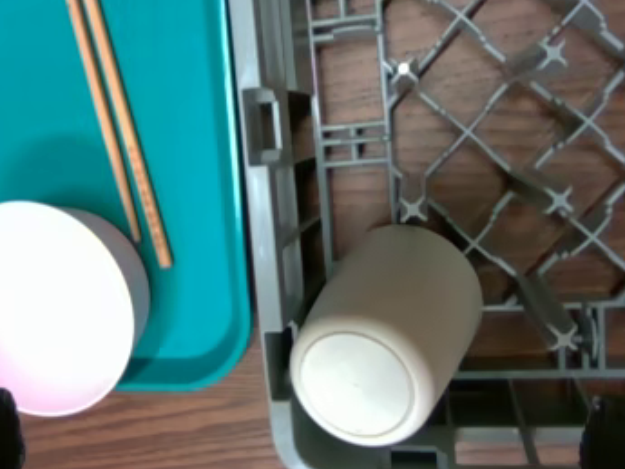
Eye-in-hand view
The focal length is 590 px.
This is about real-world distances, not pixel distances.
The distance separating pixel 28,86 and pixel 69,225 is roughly 9.5 centimetres.
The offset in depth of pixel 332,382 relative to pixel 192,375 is -11.9 centimetres.
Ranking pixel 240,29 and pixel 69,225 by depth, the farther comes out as pixel 69,225.
